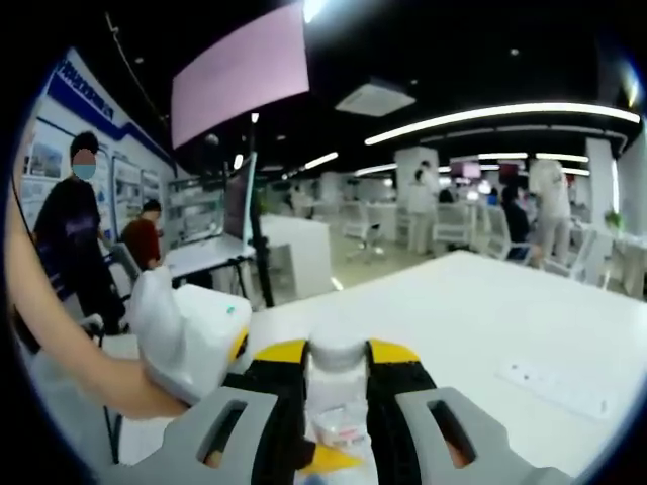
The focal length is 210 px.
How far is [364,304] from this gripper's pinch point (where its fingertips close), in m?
0.399

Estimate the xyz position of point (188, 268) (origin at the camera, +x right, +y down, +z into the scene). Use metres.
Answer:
(-0.346, 0.051, 0.423)

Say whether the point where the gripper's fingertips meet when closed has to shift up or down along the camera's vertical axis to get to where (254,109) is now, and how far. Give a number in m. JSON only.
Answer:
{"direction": "up", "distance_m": 0.401}

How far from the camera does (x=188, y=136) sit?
518mm

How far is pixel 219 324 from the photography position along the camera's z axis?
0.318ft

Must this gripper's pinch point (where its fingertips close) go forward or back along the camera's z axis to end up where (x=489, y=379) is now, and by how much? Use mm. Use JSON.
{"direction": "forward", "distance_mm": 87}

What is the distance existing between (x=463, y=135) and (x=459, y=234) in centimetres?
335.3

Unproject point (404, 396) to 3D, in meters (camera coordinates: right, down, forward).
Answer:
(0.024, 0.051, 0.057)

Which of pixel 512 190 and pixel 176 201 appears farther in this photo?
pixel 176 201

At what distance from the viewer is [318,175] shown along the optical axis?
518.2 centimetres

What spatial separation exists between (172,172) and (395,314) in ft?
17.397

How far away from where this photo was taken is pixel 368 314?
46.6cm

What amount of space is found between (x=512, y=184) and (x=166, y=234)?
5791mm

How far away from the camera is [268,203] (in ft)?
15.899

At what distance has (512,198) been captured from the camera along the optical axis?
171.6cm

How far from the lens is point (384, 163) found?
4.938 meters

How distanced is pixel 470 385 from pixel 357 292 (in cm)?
39.4

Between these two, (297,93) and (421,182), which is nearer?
(297,93)

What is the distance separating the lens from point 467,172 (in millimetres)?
2704

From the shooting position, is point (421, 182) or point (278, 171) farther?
point (278, 171)

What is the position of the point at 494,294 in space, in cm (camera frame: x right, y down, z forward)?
(43.8, 13.1, 45.5)

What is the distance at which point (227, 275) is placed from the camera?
1429 millimetres

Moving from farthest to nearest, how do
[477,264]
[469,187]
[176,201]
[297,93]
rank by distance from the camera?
[176,201] > [469,187] > [477,264] > [297,93]

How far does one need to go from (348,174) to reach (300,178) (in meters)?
1.187

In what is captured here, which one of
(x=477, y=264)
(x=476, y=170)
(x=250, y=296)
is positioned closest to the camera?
(x=477, y=264)

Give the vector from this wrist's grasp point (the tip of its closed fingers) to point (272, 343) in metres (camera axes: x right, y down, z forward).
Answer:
(-0.132, 0.133, 0.249)

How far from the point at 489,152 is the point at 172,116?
5.870 metres
